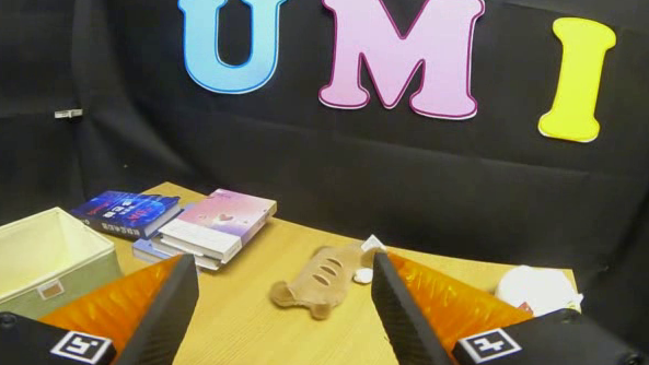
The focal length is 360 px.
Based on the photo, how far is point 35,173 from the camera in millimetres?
909

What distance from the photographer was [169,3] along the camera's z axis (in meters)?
0.80

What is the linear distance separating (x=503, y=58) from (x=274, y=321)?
0.70 m

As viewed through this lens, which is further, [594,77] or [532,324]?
[594,77]

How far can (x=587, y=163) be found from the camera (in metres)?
0.65

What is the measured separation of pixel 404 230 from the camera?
0.86 meters

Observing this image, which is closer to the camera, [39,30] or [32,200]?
[39,30]

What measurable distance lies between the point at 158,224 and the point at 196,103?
0.41 m

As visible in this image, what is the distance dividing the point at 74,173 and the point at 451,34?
1.26 meters

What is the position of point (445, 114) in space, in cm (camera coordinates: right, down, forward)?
(25.8, -15.6, 71.3)

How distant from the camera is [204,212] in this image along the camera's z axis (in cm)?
70.5

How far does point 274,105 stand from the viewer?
83.1cm

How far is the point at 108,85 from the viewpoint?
3.248ft

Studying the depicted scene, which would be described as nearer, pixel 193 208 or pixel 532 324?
pixel 532 324

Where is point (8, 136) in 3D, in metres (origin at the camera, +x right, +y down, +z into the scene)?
(-0.977, -0.109, 0.789)

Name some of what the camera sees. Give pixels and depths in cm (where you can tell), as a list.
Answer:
- tan shoe (320, 281): 57.7 cm
- cream fabric storage box (31, 259): 48.9 cm
- small white scrap (364, 275)

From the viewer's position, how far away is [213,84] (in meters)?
0.86

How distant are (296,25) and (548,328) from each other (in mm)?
797
